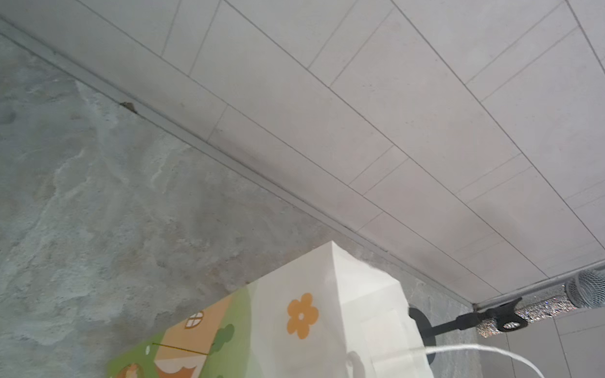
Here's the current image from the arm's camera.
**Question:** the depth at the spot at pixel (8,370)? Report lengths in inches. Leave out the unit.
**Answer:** 12.4

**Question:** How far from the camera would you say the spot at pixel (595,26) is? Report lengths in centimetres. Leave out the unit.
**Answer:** 35.7

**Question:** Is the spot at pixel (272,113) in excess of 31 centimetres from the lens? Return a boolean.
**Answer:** true

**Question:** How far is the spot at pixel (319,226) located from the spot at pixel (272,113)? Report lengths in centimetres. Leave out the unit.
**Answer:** 20.7

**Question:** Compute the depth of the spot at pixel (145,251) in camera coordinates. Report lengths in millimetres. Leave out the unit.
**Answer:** 431

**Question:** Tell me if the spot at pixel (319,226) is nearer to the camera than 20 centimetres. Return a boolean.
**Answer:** false

